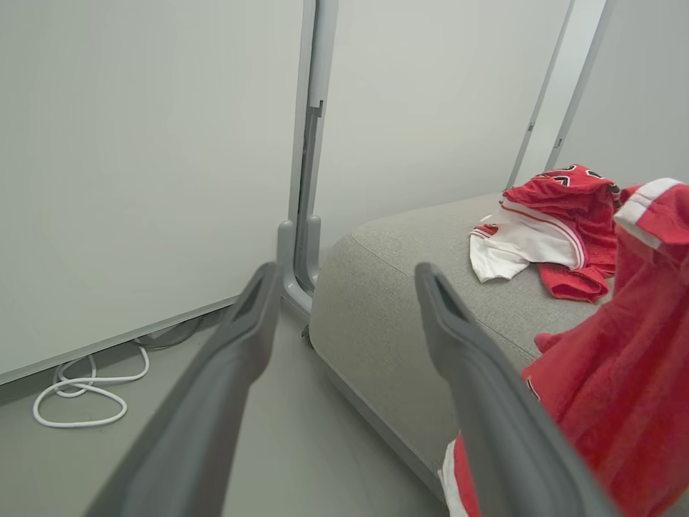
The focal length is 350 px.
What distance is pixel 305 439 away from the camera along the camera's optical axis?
1.995 feet

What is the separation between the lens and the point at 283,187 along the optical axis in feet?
2.470

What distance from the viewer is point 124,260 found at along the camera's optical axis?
605 mm

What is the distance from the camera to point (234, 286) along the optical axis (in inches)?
30.91

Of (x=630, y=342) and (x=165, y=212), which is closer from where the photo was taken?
(x=630, y=342)

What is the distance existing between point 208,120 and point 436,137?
26.20 inches

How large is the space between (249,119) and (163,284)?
1.139 ft

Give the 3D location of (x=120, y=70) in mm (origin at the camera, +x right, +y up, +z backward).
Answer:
(-310, 262, -482)

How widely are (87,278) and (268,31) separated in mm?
508

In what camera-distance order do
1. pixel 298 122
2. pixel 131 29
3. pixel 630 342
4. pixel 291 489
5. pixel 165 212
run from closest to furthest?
pixel 630 342
pixel 131 29
pixel 291 489
pixel 165 212
pixel 298 122

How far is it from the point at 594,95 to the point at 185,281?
4.651ft

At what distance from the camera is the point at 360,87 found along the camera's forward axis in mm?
758

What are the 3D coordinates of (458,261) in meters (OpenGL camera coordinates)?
(0.154, -0.003, -0.464)

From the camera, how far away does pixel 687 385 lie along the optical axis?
0.573 ft

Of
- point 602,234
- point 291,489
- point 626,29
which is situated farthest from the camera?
point 626,29

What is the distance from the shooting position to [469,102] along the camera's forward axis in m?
1.033

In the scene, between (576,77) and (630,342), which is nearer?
(630,342)

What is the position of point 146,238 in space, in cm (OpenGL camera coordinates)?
(-33.9, 3.4, -61.5)

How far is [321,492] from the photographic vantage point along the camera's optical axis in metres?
0.535

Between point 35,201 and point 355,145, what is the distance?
0.601m

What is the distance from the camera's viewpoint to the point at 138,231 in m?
0.598

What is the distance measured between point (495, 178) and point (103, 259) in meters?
1.323

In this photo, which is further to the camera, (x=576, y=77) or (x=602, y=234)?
(x=576, y=77)
